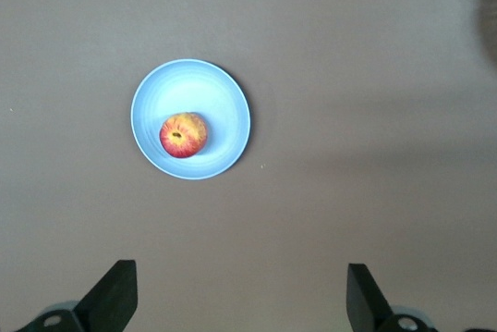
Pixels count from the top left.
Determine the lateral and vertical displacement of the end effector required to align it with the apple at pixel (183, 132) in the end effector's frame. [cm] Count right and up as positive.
[-11.8, 5.2]
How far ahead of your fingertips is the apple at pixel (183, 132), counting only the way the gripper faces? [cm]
39.8
